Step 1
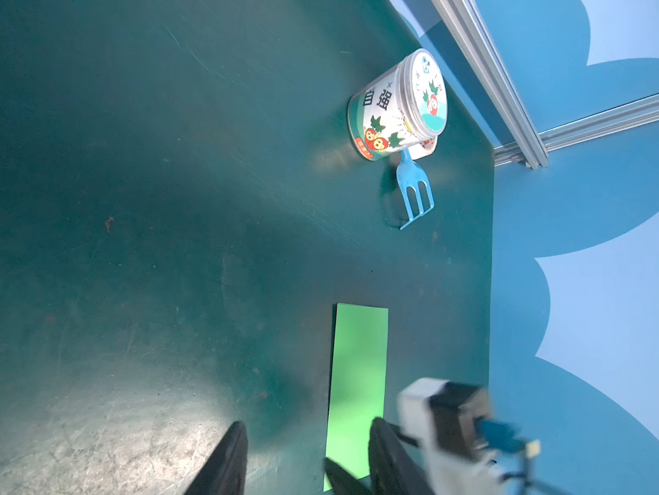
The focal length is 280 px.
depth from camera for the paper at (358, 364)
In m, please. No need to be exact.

about 0.34 m

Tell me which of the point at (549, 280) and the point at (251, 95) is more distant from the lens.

the point at (549, 280)

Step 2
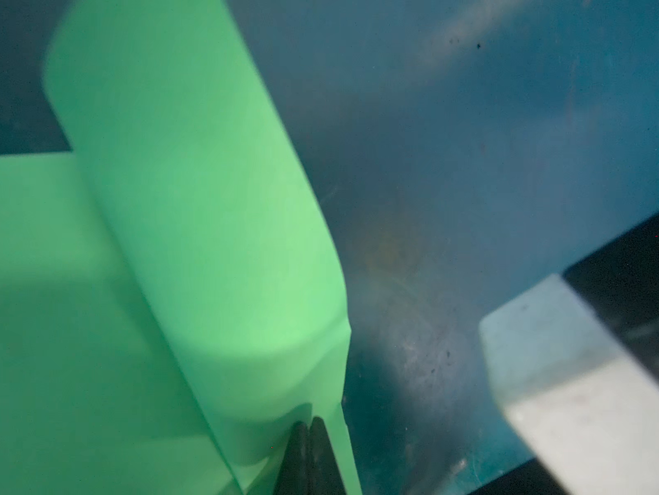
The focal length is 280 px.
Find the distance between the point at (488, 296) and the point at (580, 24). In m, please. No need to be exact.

about 0.24 m

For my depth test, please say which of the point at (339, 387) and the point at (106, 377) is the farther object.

the point at (339, 387)

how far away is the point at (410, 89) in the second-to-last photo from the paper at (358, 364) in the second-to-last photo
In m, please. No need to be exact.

about 0.30 m

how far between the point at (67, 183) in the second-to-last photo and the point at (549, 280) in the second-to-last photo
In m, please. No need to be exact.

about 0.81 m

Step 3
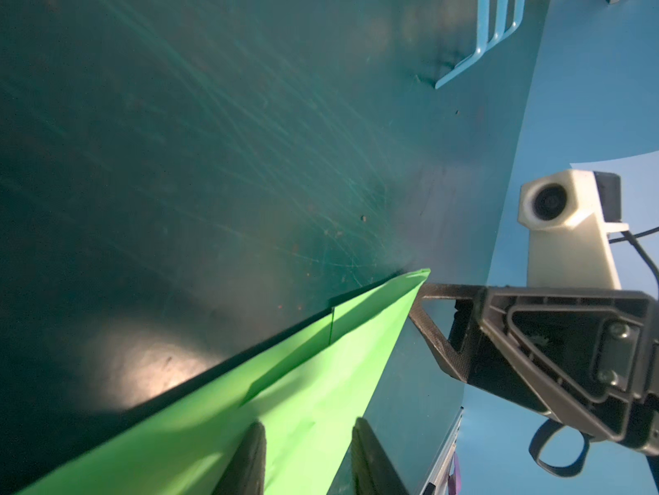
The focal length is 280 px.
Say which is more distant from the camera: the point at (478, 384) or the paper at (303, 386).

the point at (478, 384)

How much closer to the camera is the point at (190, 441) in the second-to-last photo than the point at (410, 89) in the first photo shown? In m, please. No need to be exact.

0.23 m

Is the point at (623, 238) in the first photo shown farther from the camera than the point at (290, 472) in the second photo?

yes

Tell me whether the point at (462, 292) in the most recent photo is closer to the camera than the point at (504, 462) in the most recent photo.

yes

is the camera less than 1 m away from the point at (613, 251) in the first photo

yes

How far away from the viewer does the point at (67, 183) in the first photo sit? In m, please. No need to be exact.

about 0.16 m

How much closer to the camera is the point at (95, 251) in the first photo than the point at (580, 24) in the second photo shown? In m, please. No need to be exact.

0.08 m

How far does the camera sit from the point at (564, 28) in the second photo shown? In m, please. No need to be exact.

about 0.23 m

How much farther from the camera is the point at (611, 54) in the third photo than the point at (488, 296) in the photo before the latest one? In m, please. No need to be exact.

0.27 m

